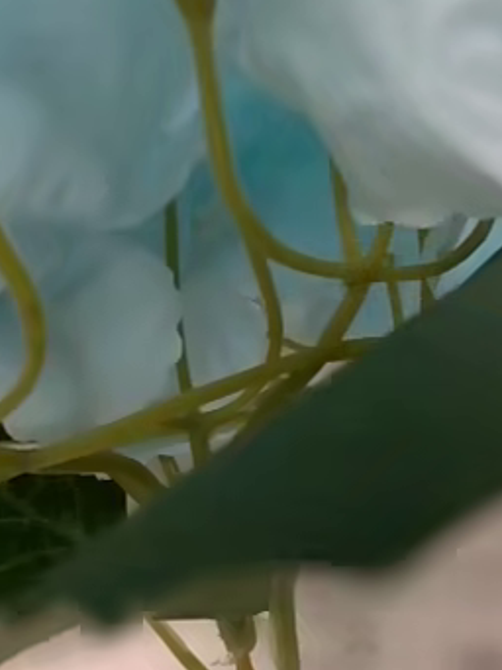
camera range to the surface at (393, 665)	0.14 m
sensor-to-surface at (395, 629) distance	0.14 m
depth reading for the surface at (473, 641)	0.14 m
